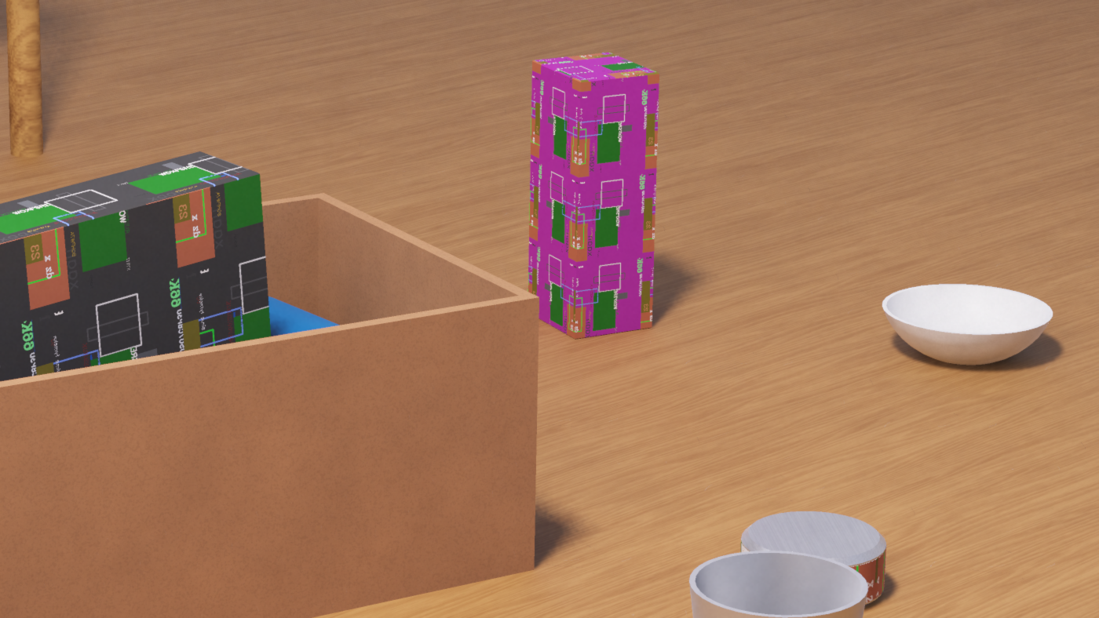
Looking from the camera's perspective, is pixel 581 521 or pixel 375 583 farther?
pixel 581 521

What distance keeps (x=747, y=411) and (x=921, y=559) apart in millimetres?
285

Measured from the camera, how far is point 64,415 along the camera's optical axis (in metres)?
1.82

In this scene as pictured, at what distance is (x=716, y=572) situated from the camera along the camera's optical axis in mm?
1752

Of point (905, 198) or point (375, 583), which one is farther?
point (905, 198)

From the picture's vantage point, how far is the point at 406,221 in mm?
2741

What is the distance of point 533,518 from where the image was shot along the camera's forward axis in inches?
79.12

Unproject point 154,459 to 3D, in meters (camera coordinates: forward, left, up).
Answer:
(1.858, 0.217, -0.082)

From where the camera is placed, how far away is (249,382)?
1878 millimetres

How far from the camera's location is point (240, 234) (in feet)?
6.55

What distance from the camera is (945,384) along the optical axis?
236.9 cm

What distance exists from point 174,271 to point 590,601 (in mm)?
309

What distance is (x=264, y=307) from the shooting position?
2020 millimetres

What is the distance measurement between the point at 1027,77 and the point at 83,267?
5.049 feet

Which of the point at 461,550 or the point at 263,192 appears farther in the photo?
the point at 263,192

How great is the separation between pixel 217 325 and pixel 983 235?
91.8 cm

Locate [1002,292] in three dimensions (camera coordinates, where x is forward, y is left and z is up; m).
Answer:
(2.475, -0.330, 0.012)

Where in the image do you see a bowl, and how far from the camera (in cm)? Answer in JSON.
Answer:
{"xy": [966, 321], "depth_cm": 247.5}
